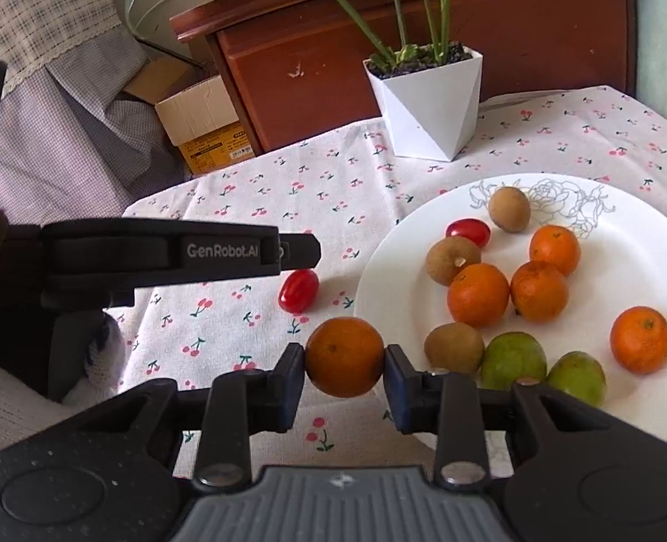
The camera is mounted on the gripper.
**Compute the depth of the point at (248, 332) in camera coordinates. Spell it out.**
twenty-five centimetres

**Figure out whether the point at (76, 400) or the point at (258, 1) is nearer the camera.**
the point at (76, 400)

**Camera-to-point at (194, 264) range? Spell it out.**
eleven centimetres

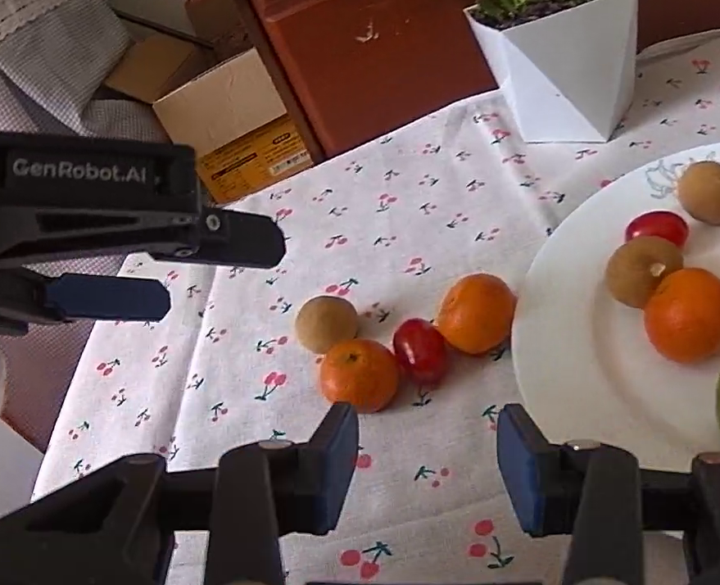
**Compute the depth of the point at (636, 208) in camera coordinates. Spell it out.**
twenty-five centimetres

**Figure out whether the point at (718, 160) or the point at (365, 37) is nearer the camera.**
the point at (718, 160)

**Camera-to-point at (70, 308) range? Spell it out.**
twenty-three centimetres

